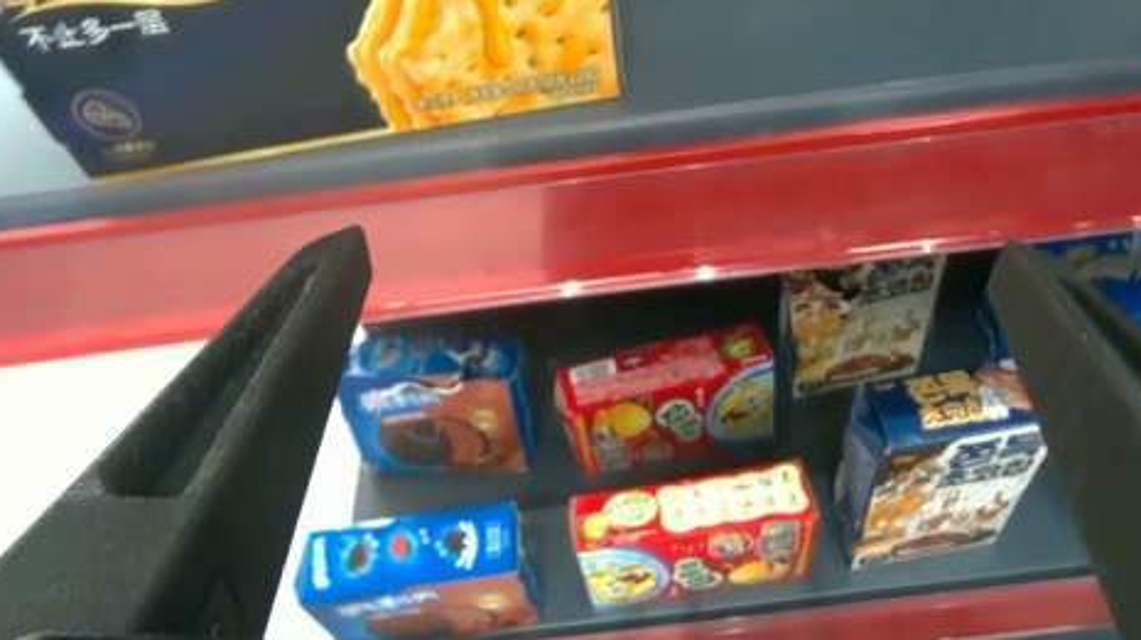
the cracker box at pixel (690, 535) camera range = 0.464 metres
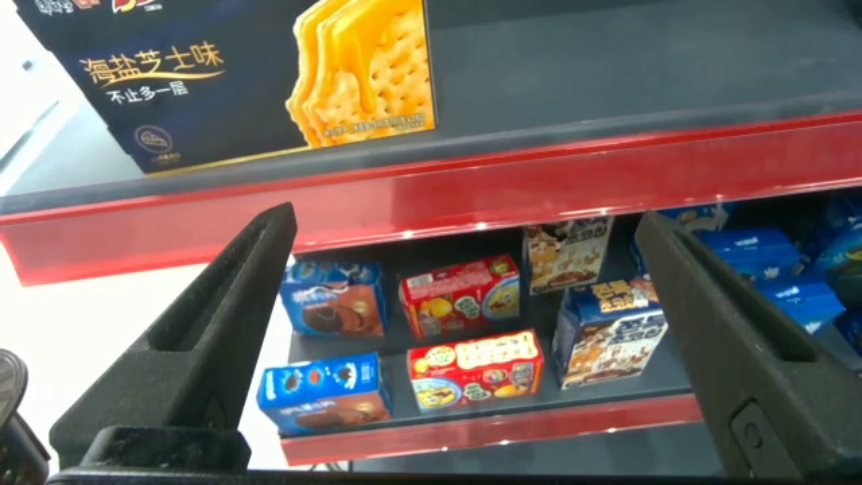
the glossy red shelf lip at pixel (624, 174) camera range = 0.230 metres
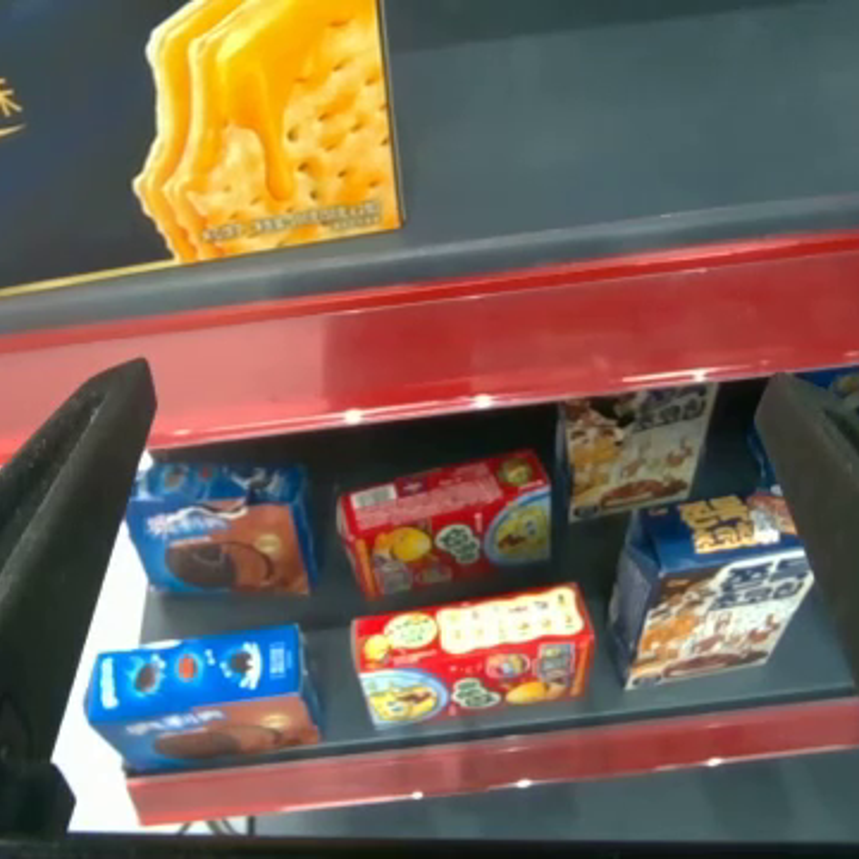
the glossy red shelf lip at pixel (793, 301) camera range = 0.228 metres
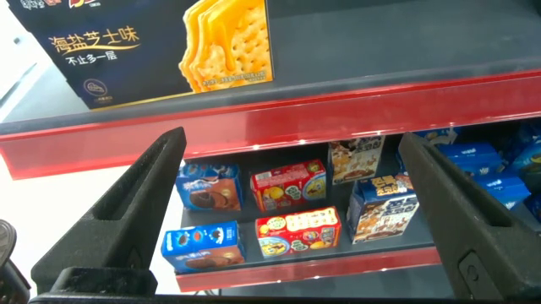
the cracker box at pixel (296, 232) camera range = 0.463 metres
